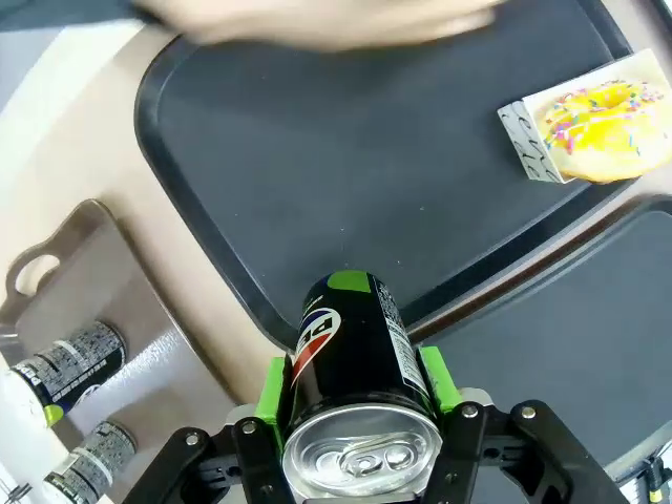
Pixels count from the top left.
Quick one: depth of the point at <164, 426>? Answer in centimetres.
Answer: 32.0 centimetres
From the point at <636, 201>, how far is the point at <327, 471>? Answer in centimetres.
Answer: 27.6 centimetres
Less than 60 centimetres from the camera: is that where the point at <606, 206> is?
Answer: yep
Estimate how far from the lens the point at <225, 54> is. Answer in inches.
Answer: 9.3 inches
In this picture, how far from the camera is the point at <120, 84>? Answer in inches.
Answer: 9.9 inches
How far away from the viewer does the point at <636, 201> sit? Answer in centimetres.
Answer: 21.9 centimetres
